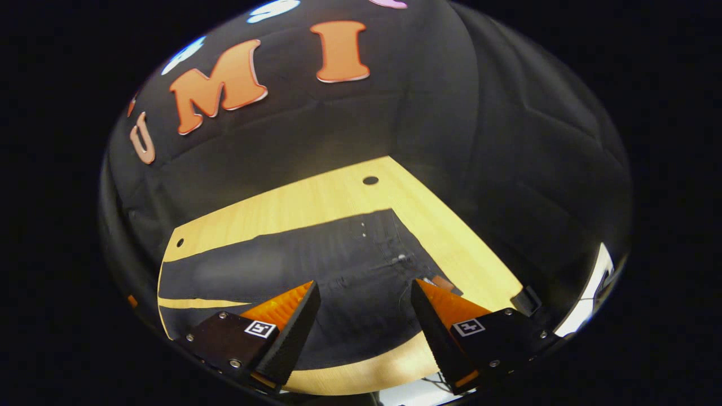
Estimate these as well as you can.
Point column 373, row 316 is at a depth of 252 millimeters.
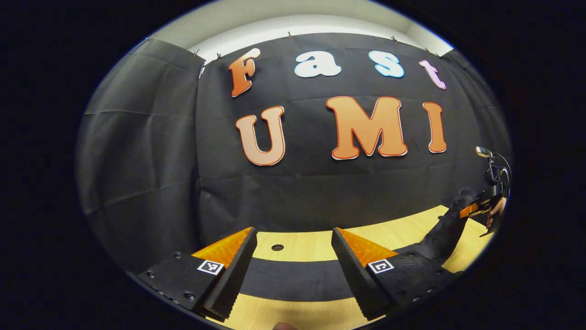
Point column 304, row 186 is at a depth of 692 millimeters.
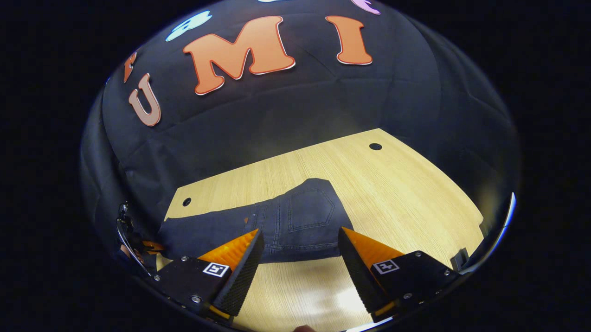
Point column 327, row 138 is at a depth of 626 millimeters.
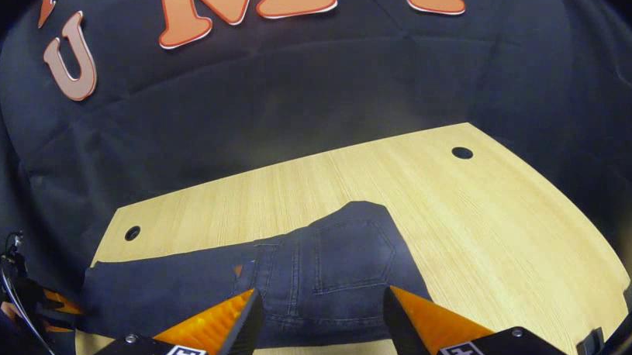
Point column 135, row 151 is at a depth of 510 millimeters.
